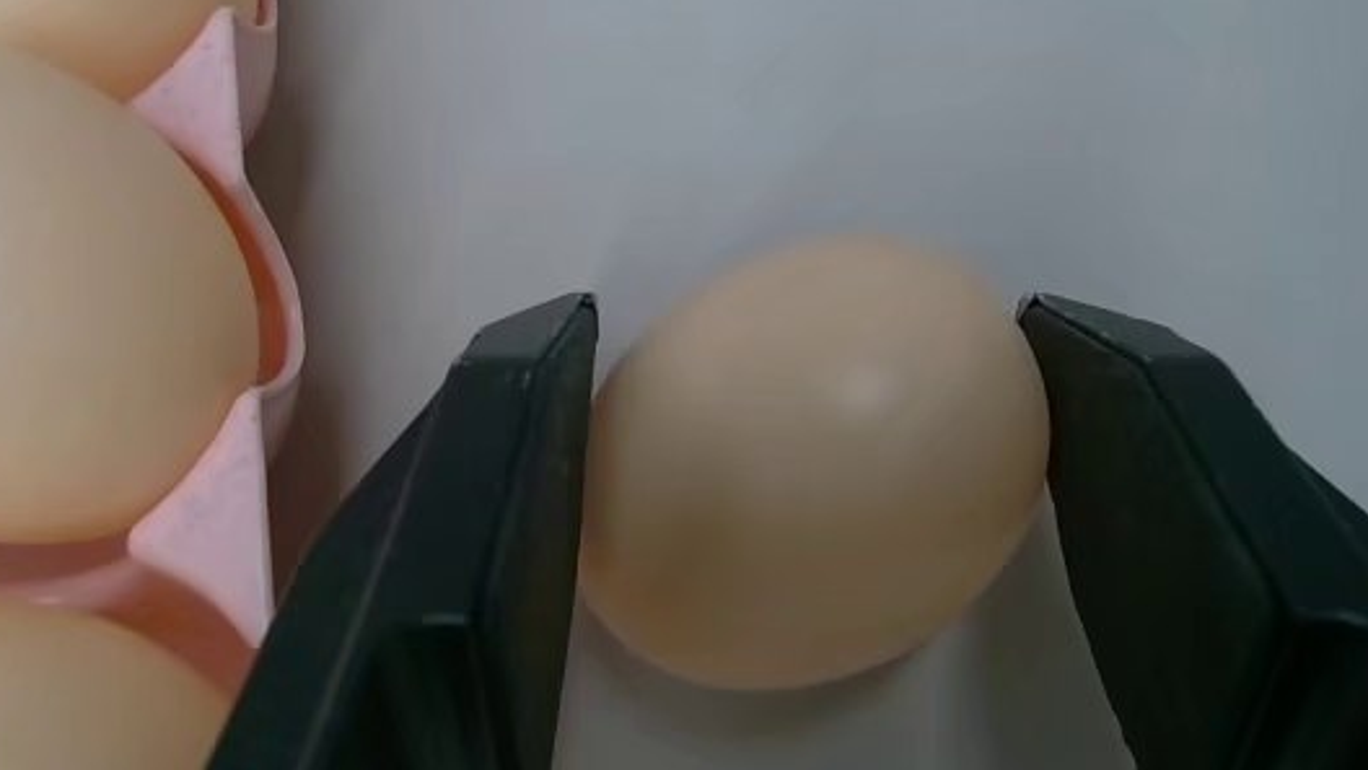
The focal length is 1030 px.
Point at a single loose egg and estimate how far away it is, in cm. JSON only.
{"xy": [809, 457], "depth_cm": 8.2}
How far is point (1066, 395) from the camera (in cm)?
9.0
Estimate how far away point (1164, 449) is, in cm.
7.2
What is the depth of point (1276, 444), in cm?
6.9
